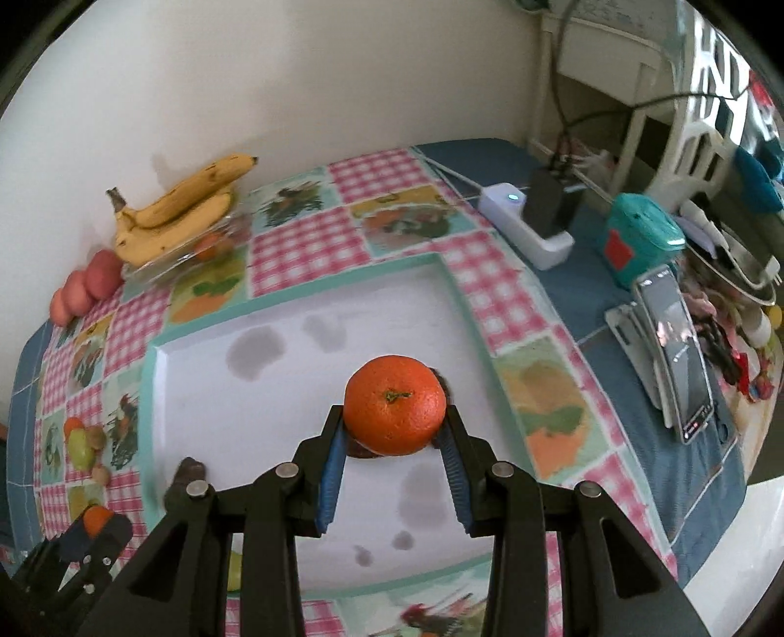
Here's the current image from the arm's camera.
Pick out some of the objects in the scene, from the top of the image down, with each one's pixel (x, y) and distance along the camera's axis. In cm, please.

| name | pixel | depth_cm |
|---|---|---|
| yellow banana | [194, 189] | 27.4 |
| black power adapter | [553, 198] | 22.4 |
| white power strip | [502, 204] | 29.5 |
| yellow banana | [152, 254] | 26.2 |
| white tray | [236, 391] | 23.3 |

